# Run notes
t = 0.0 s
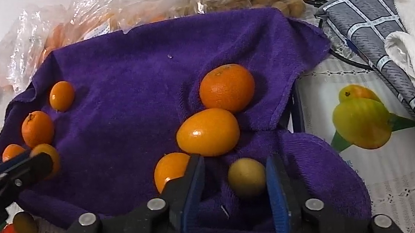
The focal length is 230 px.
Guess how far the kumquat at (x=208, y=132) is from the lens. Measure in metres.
approx. 0.141 m
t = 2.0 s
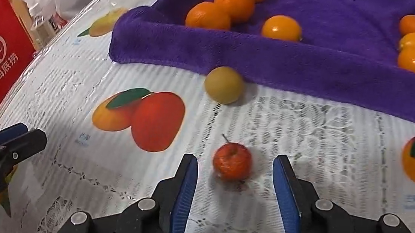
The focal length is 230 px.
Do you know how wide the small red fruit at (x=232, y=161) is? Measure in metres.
approx. 0.023 m
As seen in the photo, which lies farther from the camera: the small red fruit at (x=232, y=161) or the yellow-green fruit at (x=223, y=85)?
the yellow-green fruit
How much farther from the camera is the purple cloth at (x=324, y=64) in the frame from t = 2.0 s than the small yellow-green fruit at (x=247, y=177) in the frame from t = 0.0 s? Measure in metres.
0.027 m
